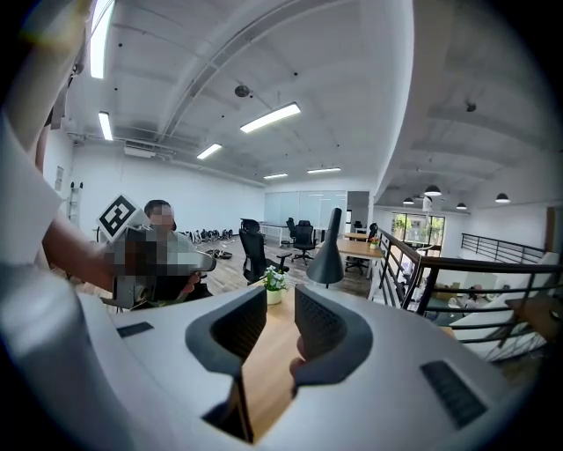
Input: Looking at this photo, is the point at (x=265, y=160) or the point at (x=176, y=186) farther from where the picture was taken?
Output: the point at (x=265, y=160)
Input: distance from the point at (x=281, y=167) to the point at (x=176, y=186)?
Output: 446 centimeters
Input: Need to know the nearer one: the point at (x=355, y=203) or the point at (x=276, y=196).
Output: the point at (x=355, y=203)
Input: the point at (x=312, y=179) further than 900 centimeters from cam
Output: nope
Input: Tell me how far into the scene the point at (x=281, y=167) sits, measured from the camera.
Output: 604 centimeters
